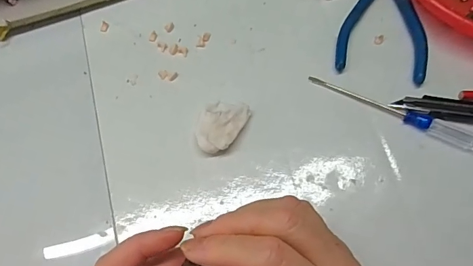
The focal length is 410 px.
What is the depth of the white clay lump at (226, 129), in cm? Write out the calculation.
Endpoints: (197, 124), (246, 124)
Actual size: about 3.6 cm
Size in pixels = 246 - 197 = 49 px
Distance = focal length * actual size / size in pixels = 410 * 3.6 / 49 = 30.1 cm
